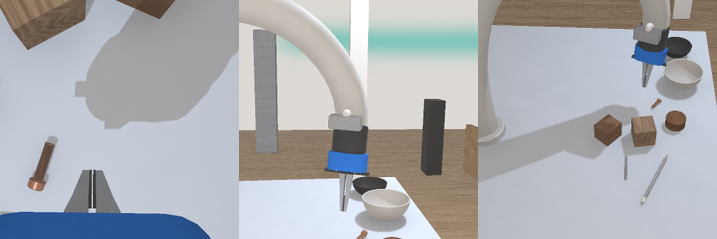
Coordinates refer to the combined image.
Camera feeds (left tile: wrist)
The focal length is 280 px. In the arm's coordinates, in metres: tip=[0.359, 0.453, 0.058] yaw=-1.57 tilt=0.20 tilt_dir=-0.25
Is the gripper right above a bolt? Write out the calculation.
Bolt: at (41, 168)
Where the gripper would land: (89, 160)
Error right in the image ~ -0.035 m
Error up in the image ~ -0.005 m
Image right, in the arm's axes = (cos(yaw), sin(yaw)) = (cos(-1.57), sin(-1.57)) = (0.001, -1.000)
Image up, in the arm's axes = (-sin(yaw), cos(yaw)) = (1.000, 0.001)
Move = error right * image right + error up * image up = -0.035 * (0.001, -1.000) + (-0.005) * (1.000, 0.001) = (-0.005, 0.035) m
Target = tip + move = (0.359, 0.453) + (-0.005, 0.035) = (0.354, 0.488) m
Distance to move = sqrt((-0.005)**2 + 0.035**2) = 0.035 m
Lined up (within 0.02 m)? 0.035 >= 0.02, so no
